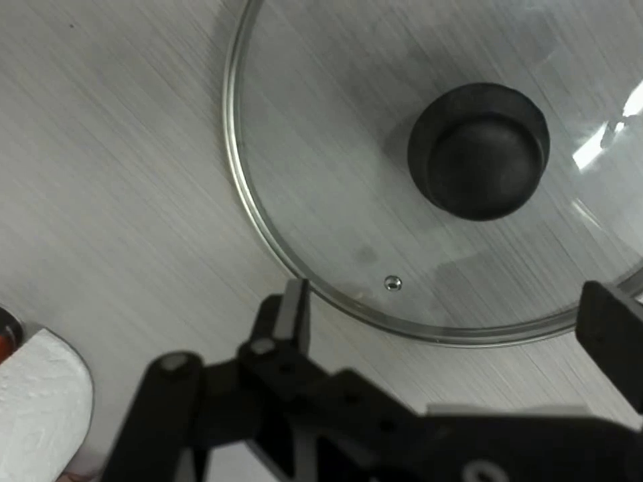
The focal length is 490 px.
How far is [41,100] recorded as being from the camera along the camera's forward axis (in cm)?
27.8

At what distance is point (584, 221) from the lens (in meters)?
0.25

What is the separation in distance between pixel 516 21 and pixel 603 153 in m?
0.08

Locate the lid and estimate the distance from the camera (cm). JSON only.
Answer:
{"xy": [489, 251], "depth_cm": 26.6}

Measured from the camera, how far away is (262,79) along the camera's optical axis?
0.817 ft

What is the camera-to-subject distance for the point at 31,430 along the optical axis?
12.73 inches

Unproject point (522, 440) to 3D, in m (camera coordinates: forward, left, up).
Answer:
(0.088, -0.037, -0.037)

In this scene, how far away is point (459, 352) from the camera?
30.1 centimetres

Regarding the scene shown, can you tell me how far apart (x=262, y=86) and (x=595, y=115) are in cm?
16.2

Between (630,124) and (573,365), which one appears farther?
(573,365)

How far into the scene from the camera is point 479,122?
188 millimetres

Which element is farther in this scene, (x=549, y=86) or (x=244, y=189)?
(x=244, y=189)

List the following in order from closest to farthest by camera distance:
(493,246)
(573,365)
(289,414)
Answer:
(289,414) → (493,246) → (573,365)

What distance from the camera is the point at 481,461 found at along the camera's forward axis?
0.07 meters

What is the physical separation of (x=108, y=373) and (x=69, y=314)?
0.05 m

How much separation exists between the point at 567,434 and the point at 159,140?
24.7 centimetres

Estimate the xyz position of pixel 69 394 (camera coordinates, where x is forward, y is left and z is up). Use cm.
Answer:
(35.2, 17.4, -10.7)

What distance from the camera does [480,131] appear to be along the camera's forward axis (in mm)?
187
